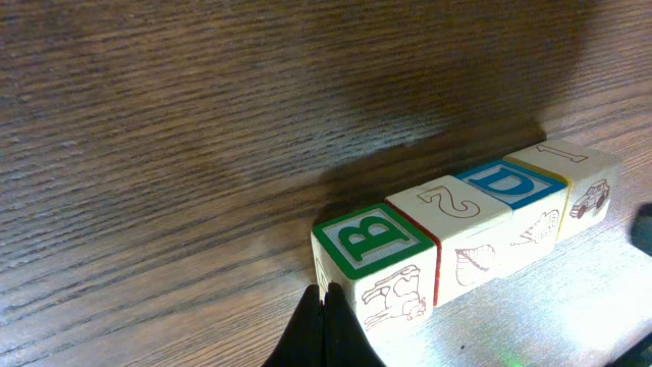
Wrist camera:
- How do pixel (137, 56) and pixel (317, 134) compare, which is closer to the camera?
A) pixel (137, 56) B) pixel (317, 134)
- A) pixel (137, 56)
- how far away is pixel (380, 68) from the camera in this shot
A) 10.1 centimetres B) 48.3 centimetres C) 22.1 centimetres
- A) 10.1 centimetres
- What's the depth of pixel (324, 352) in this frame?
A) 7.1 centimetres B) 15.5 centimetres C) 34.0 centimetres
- A) 7.1 centimetres
